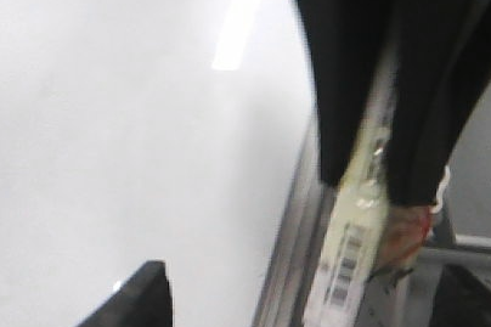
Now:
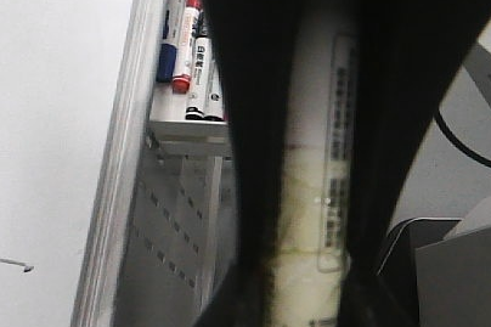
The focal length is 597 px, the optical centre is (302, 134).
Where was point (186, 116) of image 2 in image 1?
hidden
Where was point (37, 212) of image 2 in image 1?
[226, 230]
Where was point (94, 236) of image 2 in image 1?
[274, 262]
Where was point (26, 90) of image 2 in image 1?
[230, 121]
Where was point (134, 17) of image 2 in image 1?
hidden
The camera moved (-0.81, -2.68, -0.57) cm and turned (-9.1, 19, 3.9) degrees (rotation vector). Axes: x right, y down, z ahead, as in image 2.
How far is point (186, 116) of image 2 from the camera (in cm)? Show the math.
Match in image 1: hidden, so can't triangulate
Depth by eye ≈ 49.2 cm
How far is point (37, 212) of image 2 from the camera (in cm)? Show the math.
Match in image 1: (226, 230)
Lens distortion: small
Corrected for the turn = (226, 230) rotated by (9.1, -19, -3.9) degrees = (14, 151)
Parallax in y = 151 - 212 = -61 px
Pixels from centre = 151 - 134 = 17 px
Depth = (focal length * move down - pixels from centre * move ahead) / parallax = (597 * (-2.68) - 17 * (-0.57)) / (-61) = (-1599.96 - (-9.69)) / (-61) = -1590.27 / (-61) = 26.1 cm
